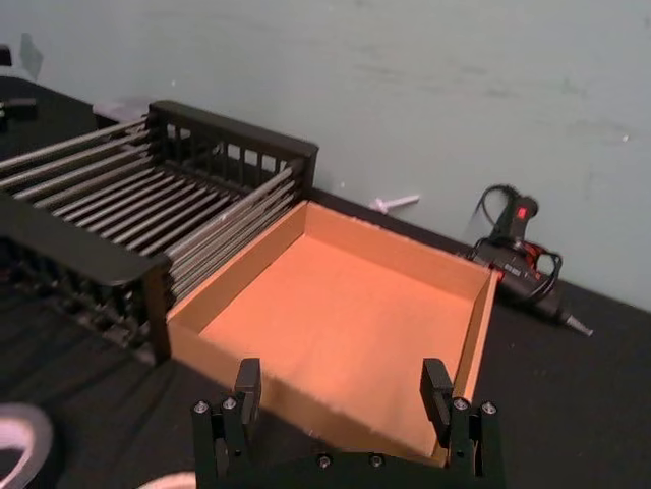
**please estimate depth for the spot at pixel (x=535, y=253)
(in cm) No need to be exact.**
38 centimetres

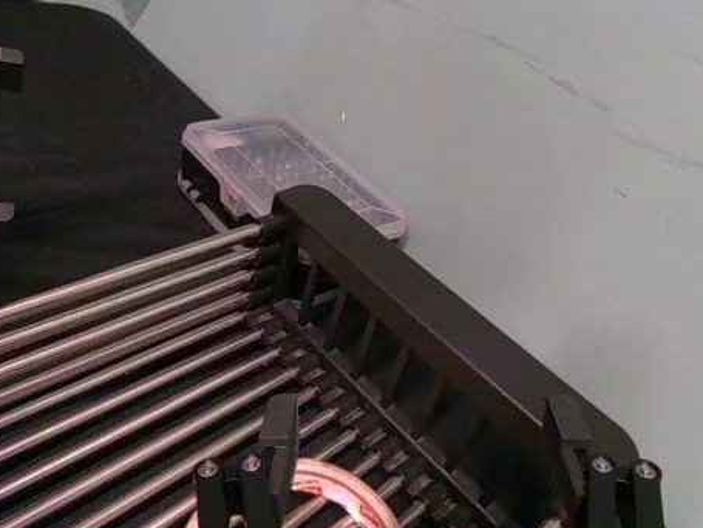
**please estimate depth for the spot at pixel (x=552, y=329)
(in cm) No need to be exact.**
36 centimetres

